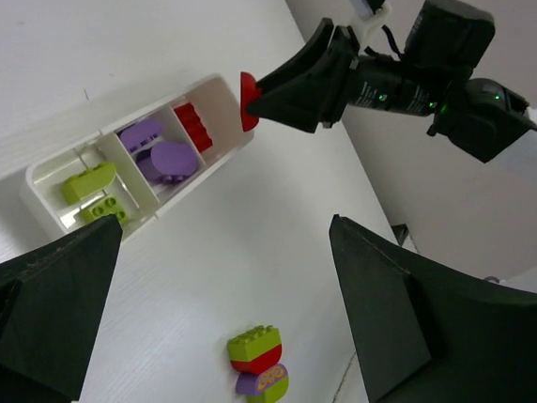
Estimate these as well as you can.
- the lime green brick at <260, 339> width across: 3 cm.
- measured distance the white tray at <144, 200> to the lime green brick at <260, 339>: 22 cm.
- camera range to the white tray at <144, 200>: 39 cm.
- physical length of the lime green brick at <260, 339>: 7 cm.
